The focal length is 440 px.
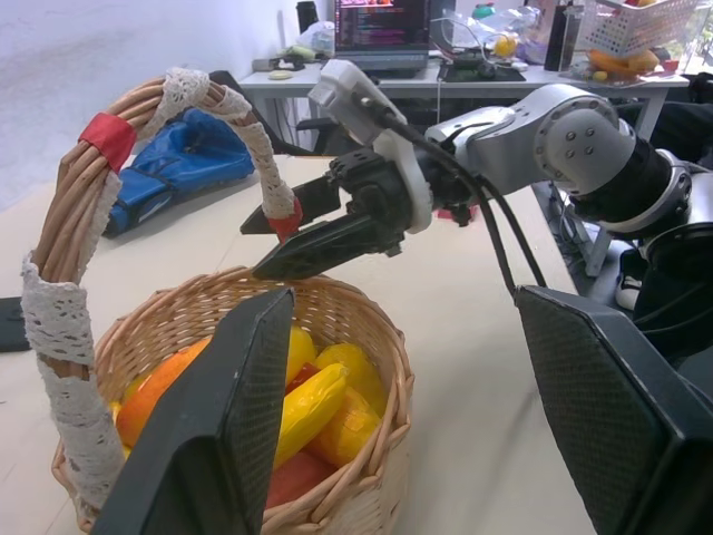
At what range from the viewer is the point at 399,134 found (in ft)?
0.772

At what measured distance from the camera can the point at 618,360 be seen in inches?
2.60

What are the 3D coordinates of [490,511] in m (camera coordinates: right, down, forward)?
(0.083, 0.149, 0.268)

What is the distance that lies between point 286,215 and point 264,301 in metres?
0.214

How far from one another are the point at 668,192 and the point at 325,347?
0.874 feet

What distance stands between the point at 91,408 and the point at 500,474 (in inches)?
9.60

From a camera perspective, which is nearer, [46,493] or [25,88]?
[46,493]

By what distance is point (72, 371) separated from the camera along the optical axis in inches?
6.09

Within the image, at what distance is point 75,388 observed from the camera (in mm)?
157

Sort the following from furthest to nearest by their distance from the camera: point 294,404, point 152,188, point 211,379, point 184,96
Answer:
point 152,188 > point 294,404 > point 184,96 > point 211,379

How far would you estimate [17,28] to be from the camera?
635mm

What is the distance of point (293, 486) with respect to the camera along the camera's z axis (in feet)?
0.804

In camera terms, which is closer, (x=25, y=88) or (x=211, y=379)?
(x=211, y=379)

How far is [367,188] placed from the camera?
0.248m

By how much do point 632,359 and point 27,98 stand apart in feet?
2.765

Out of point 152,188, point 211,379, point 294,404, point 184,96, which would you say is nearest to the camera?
point 211,379

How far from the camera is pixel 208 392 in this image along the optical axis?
64 millimetres

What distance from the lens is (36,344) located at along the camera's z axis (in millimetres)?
149

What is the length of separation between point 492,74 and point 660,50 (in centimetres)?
43.6

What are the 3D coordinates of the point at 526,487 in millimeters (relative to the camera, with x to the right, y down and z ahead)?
(109, 140, 278)

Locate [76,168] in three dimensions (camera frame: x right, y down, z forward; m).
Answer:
(-0.091, -0.033, 0.142)

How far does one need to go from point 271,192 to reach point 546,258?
0.320 metres
